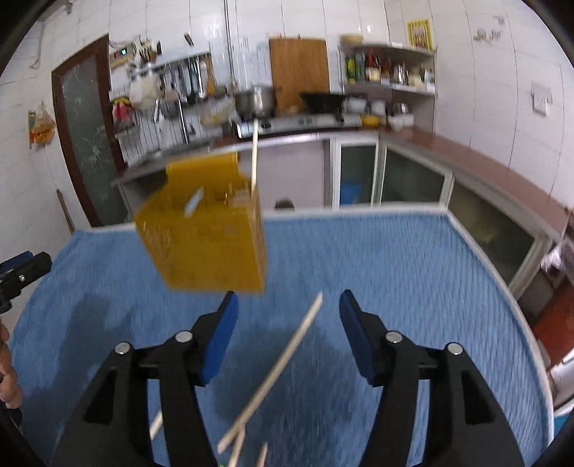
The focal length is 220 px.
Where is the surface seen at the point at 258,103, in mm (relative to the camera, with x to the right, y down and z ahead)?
(-159, -713, 1035)

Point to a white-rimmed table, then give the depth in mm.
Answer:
(359, 210), 432 mm

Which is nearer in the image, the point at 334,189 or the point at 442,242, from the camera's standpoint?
the point at 442,242

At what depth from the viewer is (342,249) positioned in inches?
13.54

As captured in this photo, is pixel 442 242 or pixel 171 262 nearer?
pixel 171 262

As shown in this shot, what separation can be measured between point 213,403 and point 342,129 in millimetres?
1261

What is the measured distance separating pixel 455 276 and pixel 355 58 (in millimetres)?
1703

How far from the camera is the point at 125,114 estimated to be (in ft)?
3.486

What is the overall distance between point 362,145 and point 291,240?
1.019 metres

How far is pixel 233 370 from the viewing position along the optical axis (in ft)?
0.654

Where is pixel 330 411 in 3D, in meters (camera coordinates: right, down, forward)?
(0.041, 0.166, 0.158)

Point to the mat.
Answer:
[395,269]

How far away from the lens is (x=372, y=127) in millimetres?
1199

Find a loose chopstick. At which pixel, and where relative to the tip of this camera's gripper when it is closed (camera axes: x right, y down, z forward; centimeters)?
(282, 361), offset (-0.6, 9.4, 7.6)

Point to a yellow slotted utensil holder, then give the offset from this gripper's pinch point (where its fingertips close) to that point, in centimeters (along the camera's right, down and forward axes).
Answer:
(208, 237), offset (-8.8, -3.5, 10.4)

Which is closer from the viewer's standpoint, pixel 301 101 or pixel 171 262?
pixel 171 262

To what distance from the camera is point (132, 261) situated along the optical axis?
0.349 metres

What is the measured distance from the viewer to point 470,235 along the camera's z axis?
0.710 metres

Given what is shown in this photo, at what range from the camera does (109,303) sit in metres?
0.266

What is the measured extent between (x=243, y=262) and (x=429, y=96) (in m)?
1.741

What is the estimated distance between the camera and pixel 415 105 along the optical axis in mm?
1292
